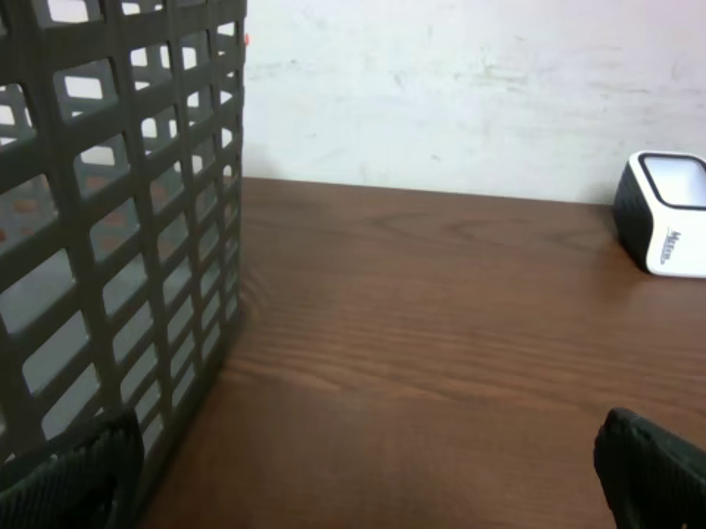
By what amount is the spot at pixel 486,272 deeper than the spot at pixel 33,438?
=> The range offset of the spot at pixel 486,272 beyond the spot at pixel 33,438 is 0.302 m.
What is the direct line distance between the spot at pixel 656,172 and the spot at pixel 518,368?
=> The direct distance between the spot at pixel 656,172 and the spot at pixel 518,368 works out to 0.273 m.
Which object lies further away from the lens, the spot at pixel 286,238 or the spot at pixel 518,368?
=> Ranking the spot at pixel 286,238 and the spot at pixel 518,368 by depth, the farther comes out as the spot at pixel 286,238.
